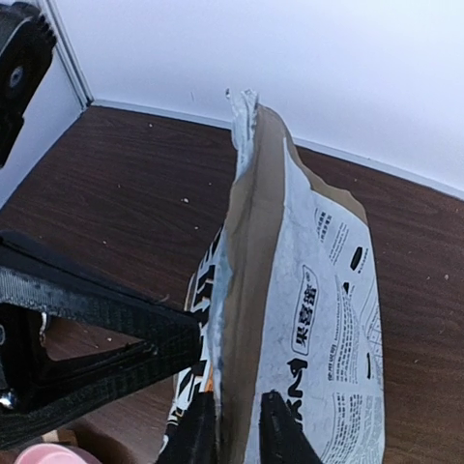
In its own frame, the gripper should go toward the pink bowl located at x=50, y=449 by 21.6 cm to the left and 26.3 cm down.
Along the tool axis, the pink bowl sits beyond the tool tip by 9.2 cm.
